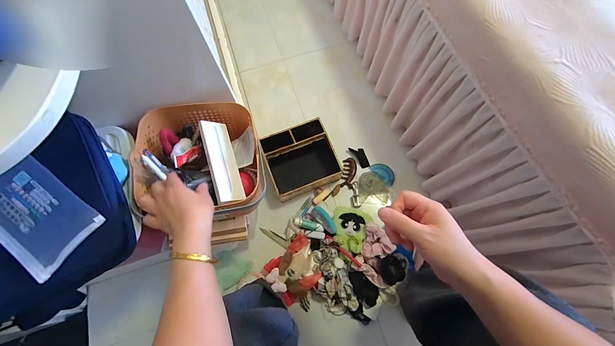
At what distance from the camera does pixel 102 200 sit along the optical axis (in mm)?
430

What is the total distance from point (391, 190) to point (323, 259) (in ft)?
1.042

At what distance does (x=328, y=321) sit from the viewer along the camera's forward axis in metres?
0.751

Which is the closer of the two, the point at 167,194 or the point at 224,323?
the point at 224,323

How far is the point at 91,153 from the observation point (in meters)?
0.441

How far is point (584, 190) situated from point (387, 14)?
0.656 metres

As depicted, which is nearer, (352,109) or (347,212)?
(347,212)

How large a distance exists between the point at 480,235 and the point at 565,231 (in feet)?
0.595

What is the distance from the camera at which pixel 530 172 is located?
1.654 feet

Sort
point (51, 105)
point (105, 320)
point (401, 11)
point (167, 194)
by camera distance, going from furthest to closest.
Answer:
point (105, 320), point (401, 11), point (167, 194), point (51, 105)

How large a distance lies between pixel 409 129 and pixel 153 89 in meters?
0.717

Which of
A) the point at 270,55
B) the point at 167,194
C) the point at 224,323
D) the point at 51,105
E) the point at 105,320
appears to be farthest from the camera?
the point at 270,55

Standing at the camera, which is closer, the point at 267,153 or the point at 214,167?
the point at 214,167

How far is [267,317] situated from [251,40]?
41.64 inches

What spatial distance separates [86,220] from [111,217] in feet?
0.133

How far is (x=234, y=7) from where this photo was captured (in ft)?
4.077

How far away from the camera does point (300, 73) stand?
1038 millimetres

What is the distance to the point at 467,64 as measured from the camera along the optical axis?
561 mm

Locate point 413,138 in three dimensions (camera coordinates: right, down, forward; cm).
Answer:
(34.4, -11.1, 84.0)

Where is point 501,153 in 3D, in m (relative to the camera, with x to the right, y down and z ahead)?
(0.410, -0.040, 0.547)

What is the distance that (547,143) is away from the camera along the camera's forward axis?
44.8 centimetres

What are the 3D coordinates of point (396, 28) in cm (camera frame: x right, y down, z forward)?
(26.1, -42.2, 75.9)

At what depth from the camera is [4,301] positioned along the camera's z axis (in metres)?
0.462
